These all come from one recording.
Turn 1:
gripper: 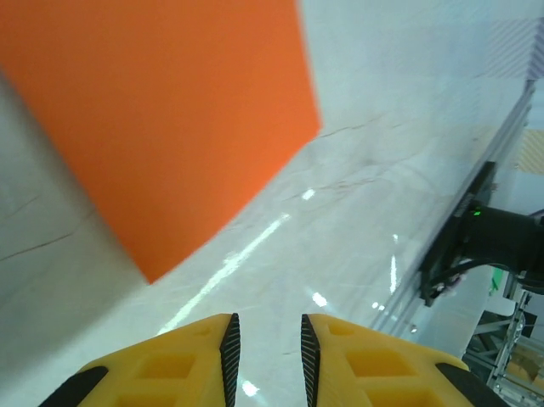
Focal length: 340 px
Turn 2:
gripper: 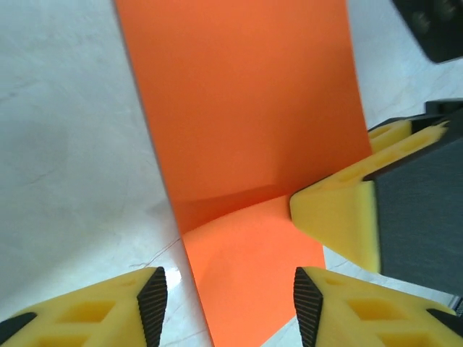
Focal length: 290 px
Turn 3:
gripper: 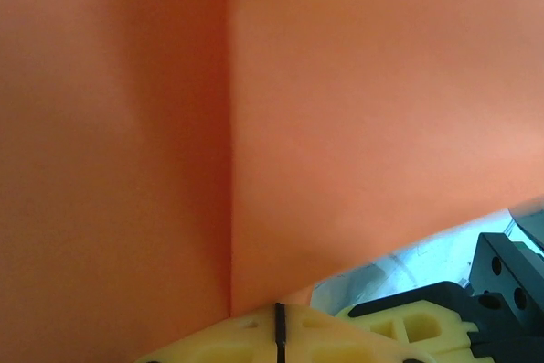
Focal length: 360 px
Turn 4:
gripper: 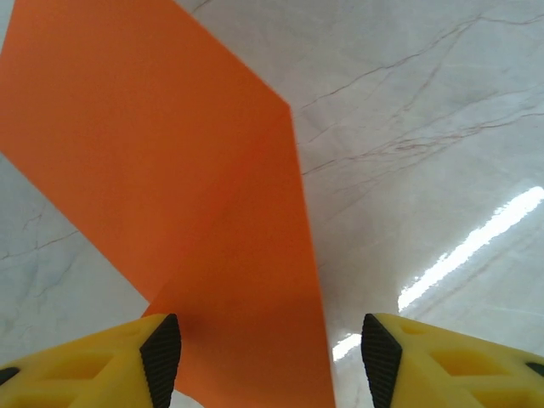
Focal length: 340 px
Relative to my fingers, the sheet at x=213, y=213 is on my left.
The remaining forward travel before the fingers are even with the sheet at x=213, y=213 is 46 millimeters.
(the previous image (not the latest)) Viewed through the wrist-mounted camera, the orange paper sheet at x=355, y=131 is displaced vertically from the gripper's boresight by 47 millimeters up.
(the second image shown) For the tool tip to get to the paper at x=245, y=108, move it 8 millimeters right, 40 millimeters up and 73 millimeters forward.
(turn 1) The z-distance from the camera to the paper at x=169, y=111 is 93 millimeters.
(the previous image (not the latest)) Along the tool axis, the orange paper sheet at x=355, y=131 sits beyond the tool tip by 14 millimeters.
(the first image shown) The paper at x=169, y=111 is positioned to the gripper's left.
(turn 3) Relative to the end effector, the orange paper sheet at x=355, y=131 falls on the right.
